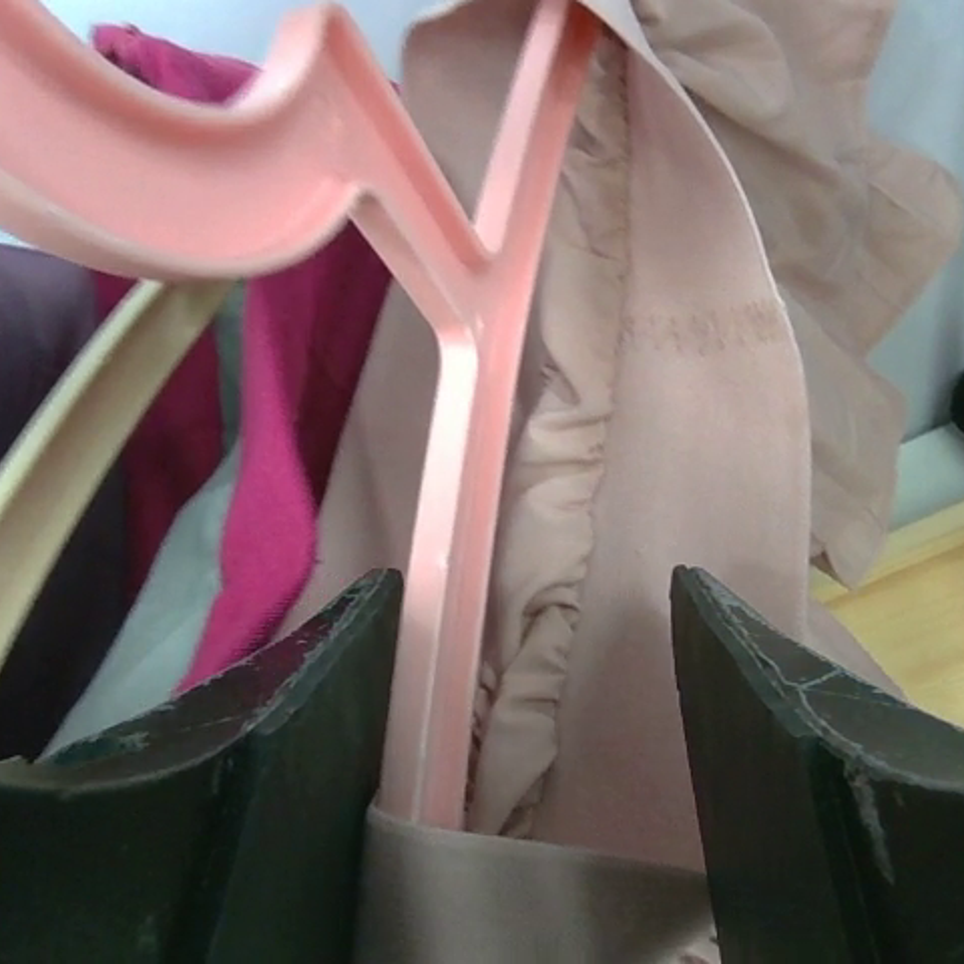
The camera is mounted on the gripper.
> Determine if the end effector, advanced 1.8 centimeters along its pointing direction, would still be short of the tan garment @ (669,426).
yep
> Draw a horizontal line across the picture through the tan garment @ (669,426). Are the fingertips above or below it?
below
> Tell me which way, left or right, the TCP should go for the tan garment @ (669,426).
right
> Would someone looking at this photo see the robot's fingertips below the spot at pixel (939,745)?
nope
